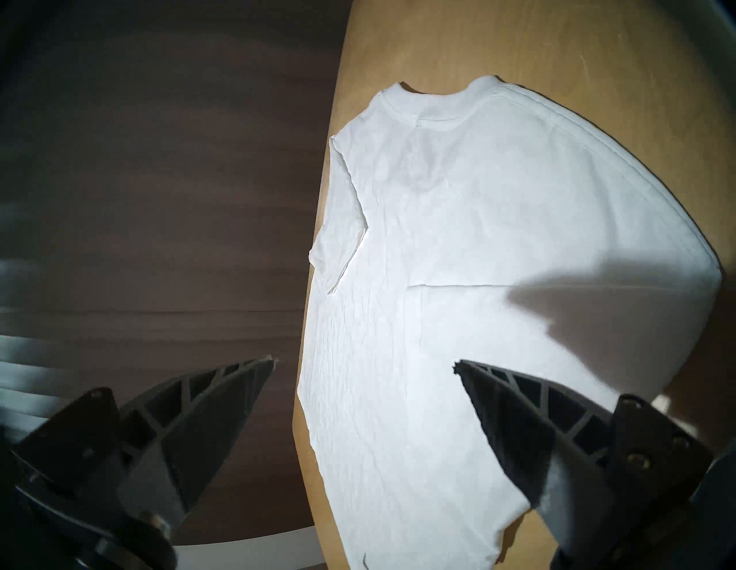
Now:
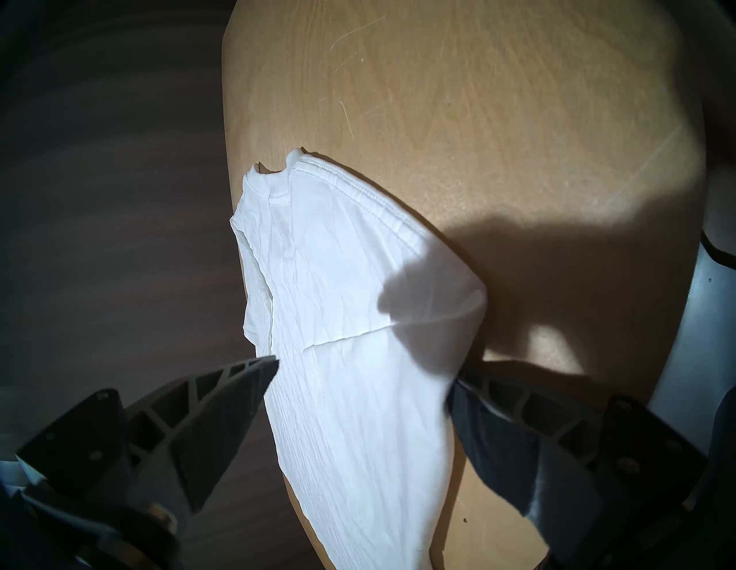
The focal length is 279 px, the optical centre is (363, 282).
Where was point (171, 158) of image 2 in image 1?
[261, 65]
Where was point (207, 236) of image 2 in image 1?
[277, 154]
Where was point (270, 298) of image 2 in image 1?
[365, 228]
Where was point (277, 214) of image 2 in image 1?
[424, 140]
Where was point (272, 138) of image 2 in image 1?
[440, 58]
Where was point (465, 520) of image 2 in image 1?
hidden
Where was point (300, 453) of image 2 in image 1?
[338, 387]
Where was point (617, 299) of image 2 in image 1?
out of view
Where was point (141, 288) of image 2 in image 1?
[201, 189]
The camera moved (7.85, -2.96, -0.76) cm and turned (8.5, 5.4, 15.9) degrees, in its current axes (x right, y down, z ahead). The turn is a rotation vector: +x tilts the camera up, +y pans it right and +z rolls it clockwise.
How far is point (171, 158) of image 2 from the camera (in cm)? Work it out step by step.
In image 1: (261, 65)
Lens distortion: too large to triangulate
Depth by eye ≈ 81.1 cm
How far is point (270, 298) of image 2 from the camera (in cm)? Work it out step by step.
In image 1: (365, 228)
Lens distortion: small
Without the rotation = (365, 228) rotated by (-8.5, -5.4, -15.9) degrees = (330, 274)
Shift in x = 330 - 270 = 60 px
Pixels from centre = 330 - 363 = -33 px
Depth = (focal length × move right - pixels from centre × move ahead) / shift = (279 × 7.85 - (-33) × (-0.76)) / 60 = (2190.15 - 25.08) / 60 = 2165.07 / 60 = 36.1 cm
